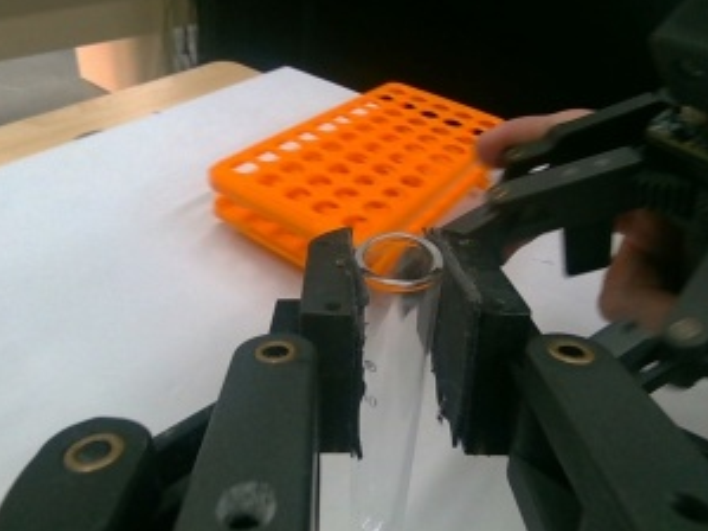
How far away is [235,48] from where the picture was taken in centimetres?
141.1

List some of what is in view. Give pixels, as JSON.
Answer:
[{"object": "clear glass test tube", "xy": [394, 373]}]

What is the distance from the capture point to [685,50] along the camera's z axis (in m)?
0.154

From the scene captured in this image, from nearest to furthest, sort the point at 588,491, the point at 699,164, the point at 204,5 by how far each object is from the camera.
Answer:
the point at 588,491 → the point at 699,164 → the point at 204,5

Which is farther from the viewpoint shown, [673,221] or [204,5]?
[204,5]

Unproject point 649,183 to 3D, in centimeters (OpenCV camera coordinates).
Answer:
(9.6, -2.7, 16.9)

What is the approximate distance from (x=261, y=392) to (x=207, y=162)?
38.8 centimetres

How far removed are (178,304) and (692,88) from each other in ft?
0.855

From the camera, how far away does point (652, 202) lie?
17.2 cm

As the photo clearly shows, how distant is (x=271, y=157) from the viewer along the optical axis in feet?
1.161

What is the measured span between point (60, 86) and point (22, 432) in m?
2.202

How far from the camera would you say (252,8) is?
1353 millimetres

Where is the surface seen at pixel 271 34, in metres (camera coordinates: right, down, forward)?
(-0.228, -0.632, 1.397)

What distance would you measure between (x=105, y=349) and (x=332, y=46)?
1207 millimetres

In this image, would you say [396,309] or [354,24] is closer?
[396,309]

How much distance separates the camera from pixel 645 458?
5.5cm

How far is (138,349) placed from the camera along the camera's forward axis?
269 mm

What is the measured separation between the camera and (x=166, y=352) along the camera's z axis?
271mm
